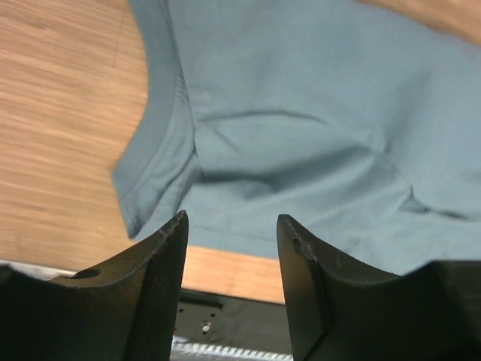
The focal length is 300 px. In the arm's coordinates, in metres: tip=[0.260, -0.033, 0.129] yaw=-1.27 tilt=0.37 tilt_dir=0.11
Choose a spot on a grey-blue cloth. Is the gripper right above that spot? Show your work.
Grey-blue cloth: pixel (329, 113)
Going straight down, the gripper lands at: (225, 135)
Offset right in the picture ≈ 0.086 m
Offset up in the picture ≈ 0.018 m
Picture right, in the arm's axes = (cos(yaw), sin(yaw)) = (cos(-1.27), sin(-1.27)) = (0.296, -0.955)
Picture up, in the arm's axes = (-sin(yaw), cos(yaw)) = (0.955, 0.296)
Move = offset right × picture right + offset up × picture up = 0.086 × (0.296, -0.955) + 0.018 × (0.955, 0.296) = (0.043, -0.077) m
New position = tip + move = (0.260, -0.033) + (0.043, -0.077) = (0.303, -0.110) m
Distance to move = √(0.043² + (-0.077)²) = 0.088 m
Lined up (within 0.02 m)? 0.088 ≥ 0.02, so no
